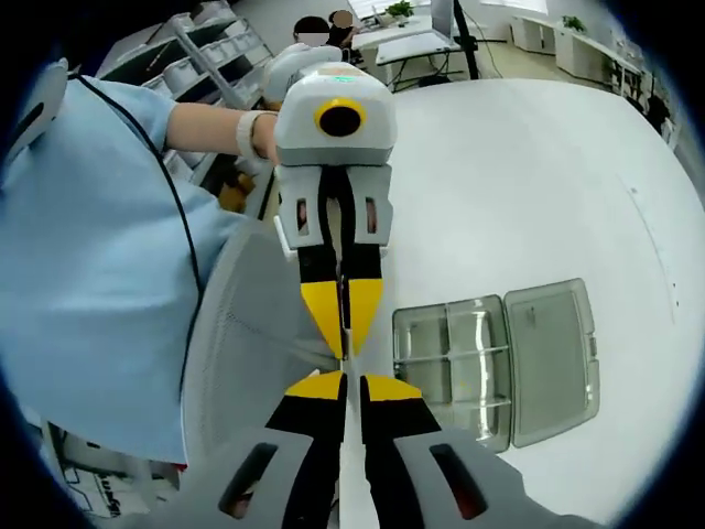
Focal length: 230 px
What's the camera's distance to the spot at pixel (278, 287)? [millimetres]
292 millimetres.
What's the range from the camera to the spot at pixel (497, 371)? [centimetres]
21.0 centimetres.
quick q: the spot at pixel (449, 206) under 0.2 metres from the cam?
No.
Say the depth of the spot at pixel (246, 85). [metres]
1.652 metres.
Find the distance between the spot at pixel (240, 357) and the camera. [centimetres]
24.6 centimetres.
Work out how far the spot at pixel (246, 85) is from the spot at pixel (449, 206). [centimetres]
257.4 centimetres.
